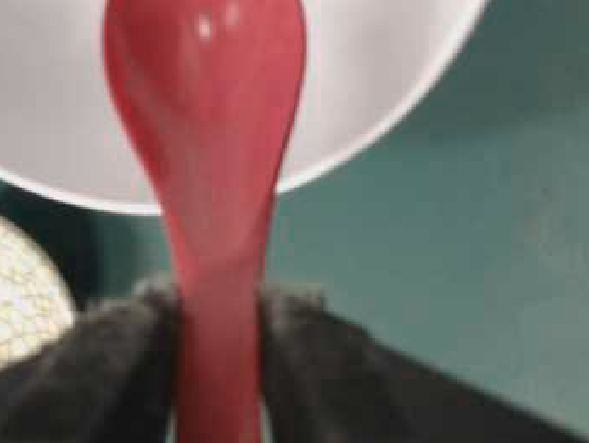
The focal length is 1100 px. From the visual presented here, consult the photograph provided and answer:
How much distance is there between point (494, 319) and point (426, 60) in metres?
0.123

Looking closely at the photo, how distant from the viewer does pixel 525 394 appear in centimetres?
33.3

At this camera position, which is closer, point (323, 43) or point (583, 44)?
point (323, 43)

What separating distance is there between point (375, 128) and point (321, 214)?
0.094 metres

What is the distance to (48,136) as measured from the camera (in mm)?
249

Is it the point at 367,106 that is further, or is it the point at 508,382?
the point at 508,382

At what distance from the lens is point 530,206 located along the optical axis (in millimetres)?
306

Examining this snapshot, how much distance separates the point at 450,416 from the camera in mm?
97

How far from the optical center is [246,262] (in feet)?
0.537

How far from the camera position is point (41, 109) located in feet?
0.826

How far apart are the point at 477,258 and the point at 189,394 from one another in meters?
0.173

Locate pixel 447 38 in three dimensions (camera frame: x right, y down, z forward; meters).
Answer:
(0.030, -0.036, 0.217)

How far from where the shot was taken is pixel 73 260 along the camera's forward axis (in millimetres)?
334

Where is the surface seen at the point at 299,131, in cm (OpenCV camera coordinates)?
(0.1, -1.9, 23.5)

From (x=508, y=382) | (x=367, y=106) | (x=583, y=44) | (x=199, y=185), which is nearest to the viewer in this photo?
(x=199, y=185)

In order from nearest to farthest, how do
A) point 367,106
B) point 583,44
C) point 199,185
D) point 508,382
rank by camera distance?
point 199,185 → point 367,106 → point 583,44 → point 508,382

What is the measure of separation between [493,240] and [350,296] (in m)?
0.045

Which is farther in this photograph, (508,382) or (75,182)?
(508,382)

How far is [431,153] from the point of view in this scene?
0.991 ft

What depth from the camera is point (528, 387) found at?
1.087 feet

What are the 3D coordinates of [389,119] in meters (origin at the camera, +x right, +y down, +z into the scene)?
(0.019, -0.020, 0.221)

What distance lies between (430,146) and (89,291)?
11.5cm
